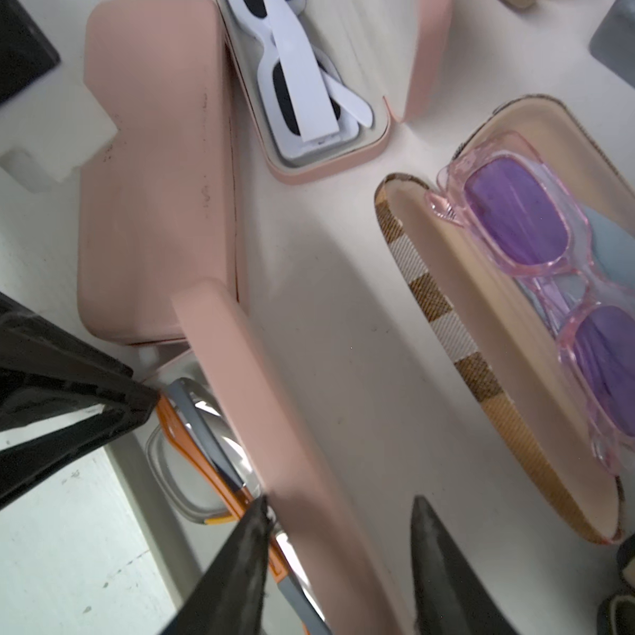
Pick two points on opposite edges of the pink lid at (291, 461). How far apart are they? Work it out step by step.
Actual span: about 1.6 cm
Edges: (260, 477), (318, 448)
Apparent span = sqrt((318 - 260)^2 + (477 - 448)^2) = 65 px
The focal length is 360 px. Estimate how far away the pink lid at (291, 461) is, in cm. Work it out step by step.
Depth = focal length * actual span / apparent span = 360 * 1.6 / 65 = 8.9 cm
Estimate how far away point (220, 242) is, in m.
0.164
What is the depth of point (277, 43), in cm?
19.1
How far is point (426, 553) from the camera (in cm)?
7.8
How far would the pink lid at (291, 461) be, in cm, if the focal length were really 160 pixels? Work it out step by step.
Depth = focal length * actual span / apparent span = 160 * 1.6 / 65 = 3.9 cm
